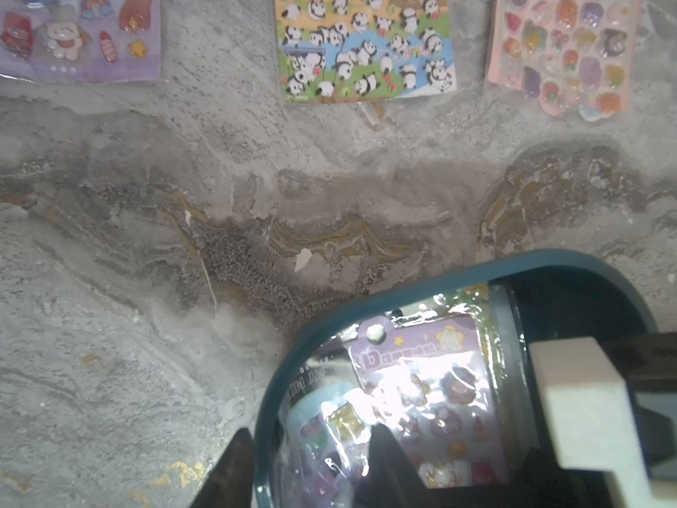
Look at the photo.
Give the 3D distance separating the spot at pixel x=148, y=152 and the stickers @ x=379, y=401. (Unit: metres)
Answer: 0.159 m.
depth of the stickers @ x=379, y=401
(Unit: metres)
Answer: 0.157 m.
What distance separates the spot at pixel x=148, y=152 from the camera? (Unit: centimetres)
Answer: 15.3 cm.
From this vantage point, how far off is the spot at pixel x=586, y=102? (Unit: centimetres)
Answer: 20.5 cm.
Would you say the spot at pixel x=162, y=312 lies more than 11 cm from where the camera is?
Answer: Yes.
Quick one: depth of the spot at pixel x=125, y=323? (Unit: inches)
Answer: 6.0 in.
